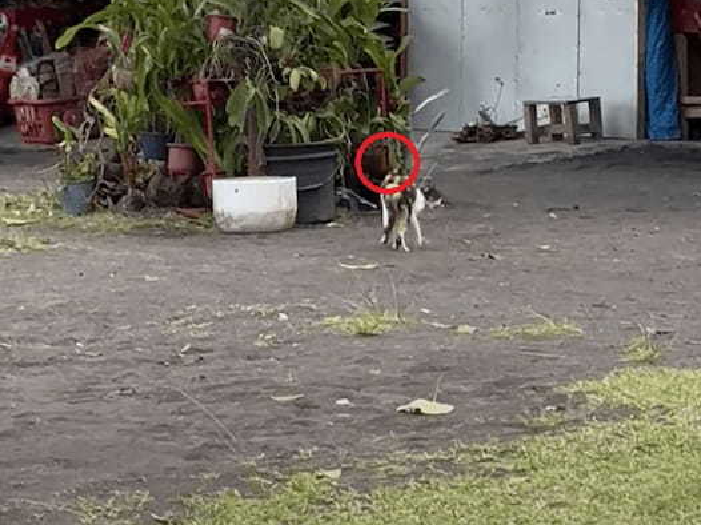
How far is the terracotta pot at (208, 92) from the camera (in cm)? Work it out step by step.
Endpoints: (191, 92), (229, 92)
True span ≈ 18.2 cm
Span in pixels = 229 - 191 = 38 px
Focal length ≈ 3490 px
Depth = focal length * true span / span in pixels = 3490 * 18.2 / 38 = 1671.5 cm
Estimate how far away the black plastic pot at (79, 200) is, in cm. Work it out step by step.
Endpoints: (77, 181), (77, 216)
True span ≈ 17.9 cm
Span in pixels = 216 - 181 = 35 px
Depth = focal length * true span / span in pixels = 3490 * 17.9 / 35 = 1784.9 cm
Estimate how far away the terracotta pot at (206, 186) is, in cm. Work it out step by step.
Endpoints: (209, 170), (206, 201)
True span ≈ 15.2 cm
Span in pixels = sqrt((209 - 206)^2 + (201 - 170)^2) = 31 px
Depth = focal length * true span / span in pixels = 3490 * 15.2 / 31 = 1711.2 cm
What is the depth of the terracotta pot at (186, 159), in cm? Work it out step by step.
Endpoints: (166, 167), (202, 167)
True span ≈ 17.7 cm
Span in pixels = 202 - 166 = 36 px
Depth = focal length * true span / span in pixels = 3490 * 17.7 / 36 = 1715.9 cm
